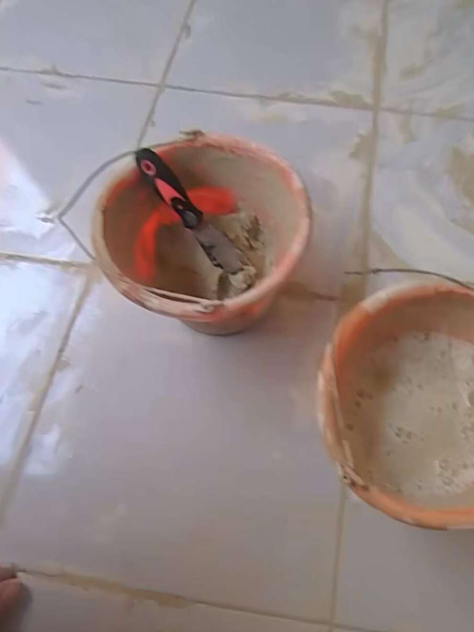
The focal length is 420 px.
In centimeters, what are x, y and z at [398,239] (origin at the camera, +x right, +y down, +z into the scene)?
(25.5, -11.7, 63.9)

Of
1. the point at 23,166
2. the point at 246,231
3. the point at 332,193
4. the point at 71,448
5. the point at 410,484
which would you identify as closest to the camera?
the point at 410,484

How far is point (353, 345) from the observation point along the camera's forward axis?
0.476 m

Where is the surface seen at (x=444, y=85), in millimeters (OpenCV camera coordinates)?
(385, -419, 764)

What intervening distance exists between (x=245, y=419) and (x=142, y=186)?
0.315 m

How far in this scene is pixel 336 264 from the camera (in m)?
0.625

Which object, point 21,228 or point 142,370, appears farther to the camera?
point 21,228

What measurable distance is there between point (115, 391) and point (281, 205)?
1.072 feet

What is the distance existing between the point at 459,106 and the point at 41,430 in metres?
0.851

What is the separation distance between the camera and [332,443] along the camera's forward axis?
36.2 centimetres

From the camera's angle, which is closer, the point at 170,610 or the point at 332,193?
the point at 170,610

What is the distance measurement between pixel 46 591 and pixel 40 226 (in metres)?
0.504

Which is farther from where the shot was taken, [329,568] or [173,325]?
[173,325]

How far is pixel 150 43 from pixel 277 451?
916 millimetres

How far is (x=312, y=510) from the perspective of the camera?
1.536ft

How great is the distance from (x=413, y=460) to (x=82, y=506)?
393 millimetres

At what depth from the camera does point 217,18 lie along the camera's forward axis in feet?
3.002

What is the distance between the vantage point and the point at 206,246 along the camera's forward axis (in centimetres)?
58.1

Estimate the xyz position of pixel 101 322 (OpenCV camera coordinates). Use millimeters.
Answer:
(-187, 13, 620)

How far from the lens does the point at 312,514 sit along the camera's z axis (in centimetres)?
46.6

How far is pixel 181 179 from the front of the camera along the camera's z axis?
22.57 inches

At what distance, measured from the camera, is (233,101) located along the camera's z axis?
31.83 inches

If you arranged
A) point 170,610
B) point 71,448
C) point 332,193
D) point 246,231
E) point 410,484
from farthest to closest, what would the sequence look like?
point 332,193 → point 246,231 → point 71,448 → point 170,610 → point 410,484
